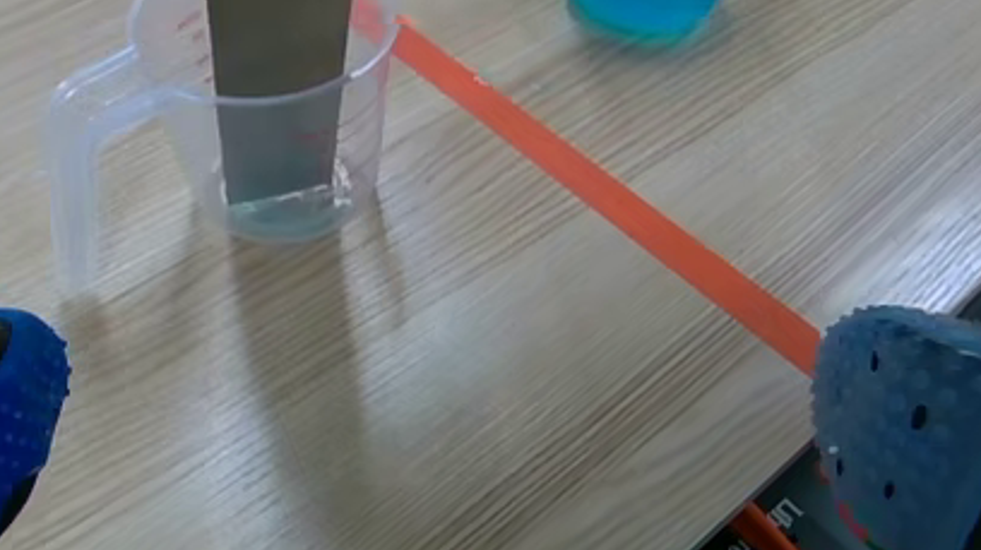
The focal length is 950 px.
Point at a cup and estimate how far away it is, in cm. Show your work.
Pixel: (296, 154)
Edges: (47, 128), (382, 104)
Size in pixels = √((382 - 47)² + (128 - 104)²) = 336 px
Physical size ≈ 11.5 cm
Depth = focal length · physical size / size in pixels = 950 · 11.5 / 336 = 32.5 cm
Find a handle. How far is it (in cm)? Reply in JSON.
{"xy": [104, 102], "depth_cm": 31.5}
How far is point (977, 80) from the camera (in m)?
0.435
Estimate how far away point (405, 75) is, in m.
0.438
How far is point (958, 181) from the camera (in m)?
0.395
